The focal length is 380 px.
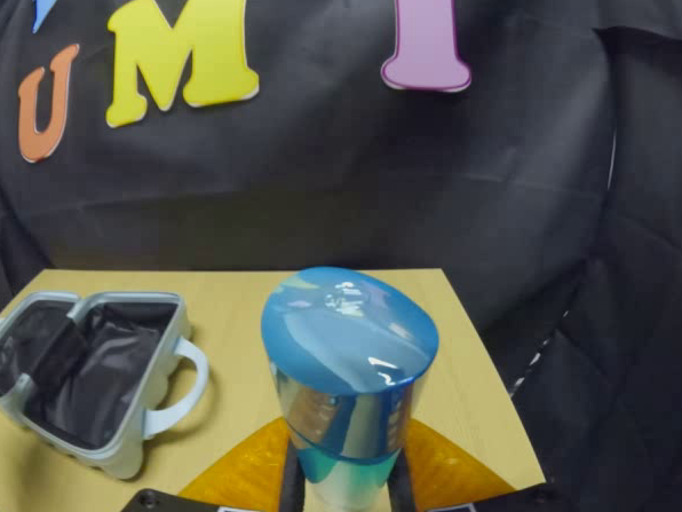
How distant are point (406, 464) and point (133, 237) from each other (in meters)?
0.801

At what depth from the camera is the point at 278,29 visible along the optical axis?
55.2 centimetres

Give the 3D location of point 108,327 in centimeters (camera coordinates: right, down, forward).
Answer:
(-38.8, 12.4, 53.0)

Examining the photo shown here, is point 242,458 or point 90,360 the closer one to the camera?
point 242,458

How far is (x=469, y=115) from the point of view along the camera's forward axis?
637 mm

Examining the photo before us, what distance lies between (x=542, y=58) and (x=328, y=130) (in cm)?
47.8

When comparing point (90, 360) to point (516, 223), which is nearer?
point (90, 360)

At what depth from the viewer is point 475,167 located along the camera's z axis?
2.242 ft

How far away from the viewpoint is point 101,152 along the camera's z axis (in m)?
0.650

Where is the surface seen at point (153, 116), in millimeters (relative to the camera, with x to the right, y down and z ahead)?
(-359, -319, 626)

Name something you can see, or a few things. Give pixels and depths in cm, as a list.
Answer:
- table (205, 314): 63.3 cm
- open suitcase (112, 457): 29.2 cm
- blue cap (348, 371): 6.5 cm

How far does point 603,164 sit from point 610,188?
0.223ft

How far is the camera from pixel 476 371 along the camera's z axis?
48.7 cm

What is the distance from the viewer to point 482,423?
1.308 ft

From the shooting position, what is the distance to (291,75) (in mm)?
590

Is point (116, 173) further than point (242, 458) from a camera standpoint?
Yes

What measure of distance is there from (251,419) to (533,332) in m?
0.797

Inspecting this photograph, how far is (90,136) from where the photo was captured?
0.640 m
